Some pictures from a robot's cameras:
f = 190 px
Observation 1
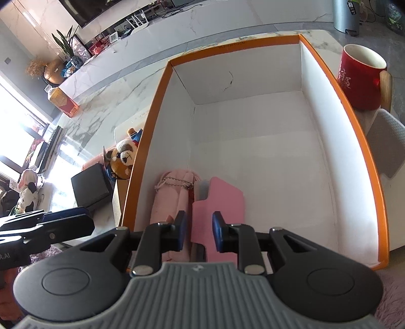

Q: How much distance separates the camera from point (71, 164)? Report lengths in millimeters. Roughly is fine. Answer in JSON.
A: {"answer_mm": 449}
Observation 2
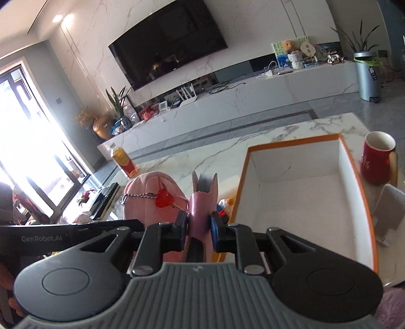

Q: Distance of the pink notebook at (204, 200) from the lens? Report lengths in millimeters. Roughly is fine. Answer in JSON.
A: {"answer_mm": 133}
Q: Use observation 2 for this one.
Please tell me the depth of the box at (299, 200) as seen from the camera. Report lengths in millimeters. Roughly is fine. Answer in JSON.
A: {"answer_mm": 379}
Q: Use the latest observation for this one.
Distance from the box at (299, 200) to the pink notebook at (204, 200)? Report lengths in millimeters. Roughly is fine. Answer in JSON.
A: {"answer_mm": 329}
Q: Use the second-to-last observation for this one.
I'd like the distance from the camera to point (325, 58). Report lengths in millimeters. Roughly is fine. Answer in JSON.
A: {"answer_mm": 308}
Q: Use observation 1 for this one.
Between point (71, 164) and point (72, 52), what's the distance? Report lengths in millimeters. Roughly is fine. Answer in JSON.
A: {"answer_mm": 2184}
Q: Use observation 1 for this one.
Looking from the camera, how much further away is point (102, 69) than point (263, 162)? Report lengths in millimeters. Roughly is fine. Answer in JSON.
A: {"answer_mm": 1475}
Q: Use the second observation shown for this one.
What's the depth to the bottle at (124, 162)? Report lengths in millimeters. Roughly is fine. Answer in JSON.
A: {"answer_mm": 822}
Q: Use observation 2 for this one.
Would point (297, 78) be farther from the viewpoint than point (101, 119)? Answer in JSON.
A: {"answer": false}
